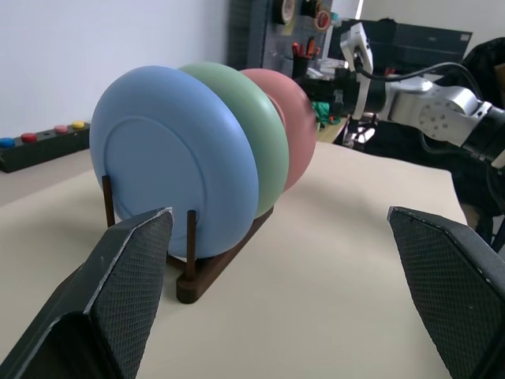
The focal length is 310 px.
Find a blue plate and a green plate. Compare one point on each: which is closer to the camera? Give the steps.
Blue plate: at (170, 146), depth ≈ 22.9 cm
Green plate: at (251, 106), depth ≈ 25.6 cm
Compare the depths: 22.9 < 25.6
Answer: blue plate
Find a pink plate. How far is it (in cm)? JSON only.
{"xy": [292, 103], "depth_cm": 33.5}
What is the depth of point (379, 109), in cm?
39.5
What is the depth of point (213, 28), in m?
0.893
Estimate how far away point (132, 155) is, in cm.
24.7
